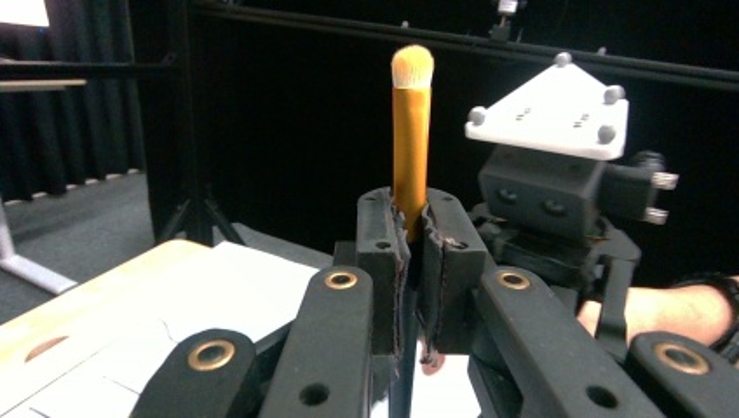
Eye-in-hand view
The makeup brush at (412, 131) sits 8.7 centimeters from the camera.
